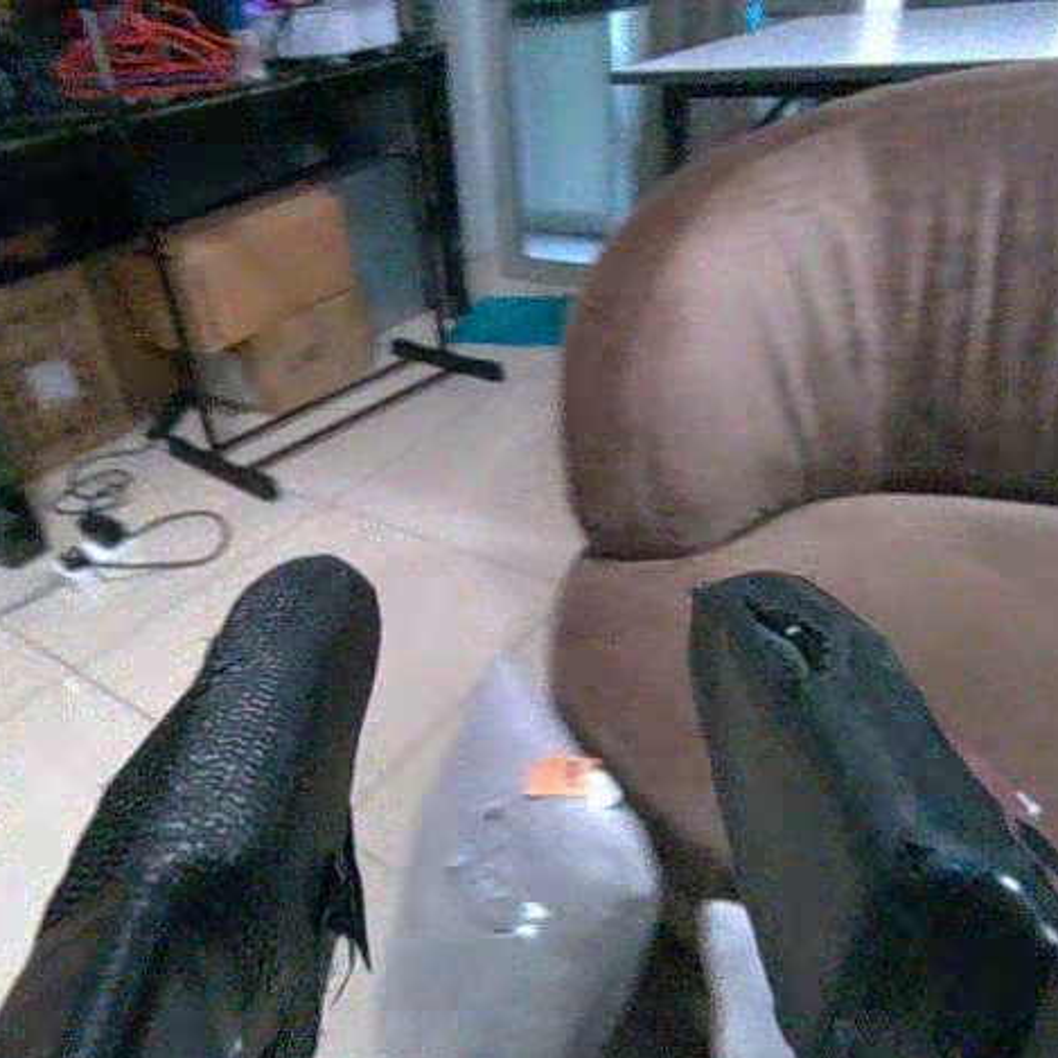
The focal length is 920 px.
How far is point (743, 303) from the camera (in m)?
0.83
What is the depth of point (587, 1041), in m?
0.67
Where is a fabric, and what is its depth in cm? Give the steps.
Location: (912, 287)
Endpoints: (861, 95), (890, 489)
Apparent size = √((890 - 861)² + (489 - 95)²) = 395 px
Actual size ≈ 39.0 cm
Depth = focal length × actual size / apparent size = 920 × 39.0 / 395 = 90.8 cm
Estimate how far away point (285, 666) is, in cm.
7.4
